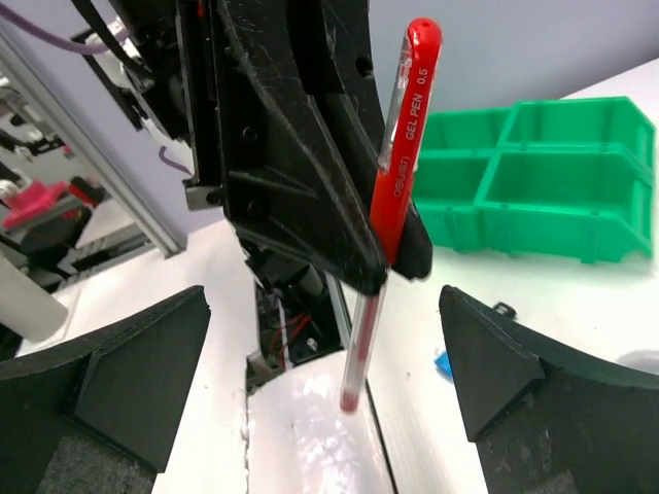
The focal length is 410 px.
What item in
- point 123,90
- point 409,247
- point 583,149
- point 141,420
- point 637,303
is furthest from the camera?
point 583,149

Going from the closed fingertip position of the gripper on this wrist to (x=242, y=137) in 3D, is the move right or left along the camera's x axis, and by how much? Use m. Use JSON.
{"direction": "left", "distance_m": 0.031}

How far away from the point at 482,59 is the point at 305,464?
0.683 metres

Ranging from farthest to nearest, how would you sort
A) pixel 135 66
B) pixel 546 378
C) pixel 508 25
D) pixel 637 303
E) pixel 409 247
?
pixel 508 25, pixel 637 303, pixel 135 66, pixel 409 247, pixel 546 378

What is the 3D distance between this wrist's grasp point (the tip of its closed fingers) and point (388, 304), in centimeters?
37.8

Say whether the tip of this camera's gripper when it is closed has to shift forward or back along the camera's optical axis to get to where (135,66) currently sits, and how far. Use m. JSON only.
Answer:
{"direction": "forward", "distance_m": 0.091}

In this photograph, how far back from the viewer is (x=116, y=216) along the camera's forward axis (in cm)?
102.5

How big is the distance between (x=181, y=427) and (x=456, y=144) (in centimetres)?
58.8

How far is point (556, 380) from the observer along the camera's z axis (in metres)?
0.070

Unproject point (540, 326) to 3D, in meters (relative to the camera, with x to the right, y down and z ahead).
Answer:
(0.213, 0.087, 0.424)

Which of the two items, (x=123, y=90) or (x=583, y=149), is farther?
(x=583, y=149)

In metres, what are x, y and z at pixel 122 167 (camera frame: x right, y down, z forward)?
(-0.371, -0.132, 0.688)

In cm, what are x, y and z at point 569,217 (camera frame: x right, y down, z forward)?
(24.4, -2.8, 42.3)

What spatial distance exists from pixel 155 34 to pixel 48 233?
160.7cm

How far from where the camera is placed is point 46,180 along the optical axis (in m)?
1.245

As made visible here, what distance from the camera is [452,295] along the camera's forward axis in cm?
13.4

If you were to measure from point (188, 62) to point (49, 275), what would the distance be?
222.2 cm

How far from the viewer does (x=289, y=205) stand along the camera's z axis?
0.487ft

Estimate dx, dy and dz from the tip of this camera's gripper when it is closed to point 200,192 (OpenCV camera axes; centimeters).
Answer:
(-5.2, -4.1, 2.0)

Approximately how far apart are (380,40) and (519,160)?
305mm

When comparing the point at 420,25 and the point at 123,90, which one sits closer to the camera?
the point at 420,25

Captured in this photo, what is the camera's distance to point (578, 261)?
46.5 centimetres

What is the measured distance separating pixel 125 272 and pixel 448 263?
62.8 centimetres

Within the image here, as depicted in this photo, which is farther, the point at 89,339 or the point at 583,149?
the point at 583,149

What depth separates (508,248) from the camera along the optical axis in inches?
19.69

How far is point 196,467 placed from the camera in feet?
1.458

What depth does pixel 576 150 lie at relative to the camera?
0.482 meters
